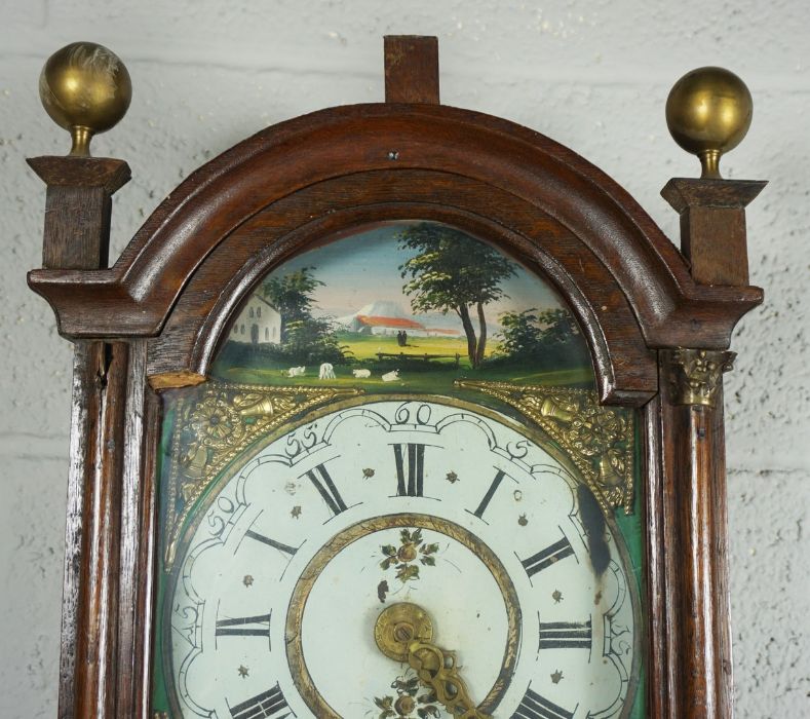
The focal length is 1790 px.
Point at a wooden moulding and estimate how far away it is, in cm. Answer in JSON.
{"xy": [450, 176], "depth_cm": 100.7}
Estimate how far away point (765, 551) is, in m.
1.158
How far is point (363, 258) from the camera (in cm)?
102.1
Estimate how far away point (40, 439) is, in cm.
114.1
